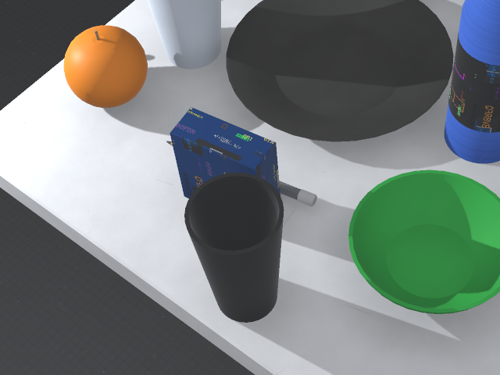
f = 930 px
Q: What distance separates the cup seen at (235, 226) from the camera?
A: 26.4 in or so.
Q: the depth at the plate seen at (339, 66)?
A: Approximately 32.6 in.
Q: I want to know how far the bowl seen at (429, 241) is from the camera.
A: 28.1 in from the camera.
Q: depth of the spot at (317, 341)
A: Maybe 26.6 in.
Q: Which is the far one, the spot at (66, 351) or the spot at (405, 94)?
A: It's the spot at (66, 351).
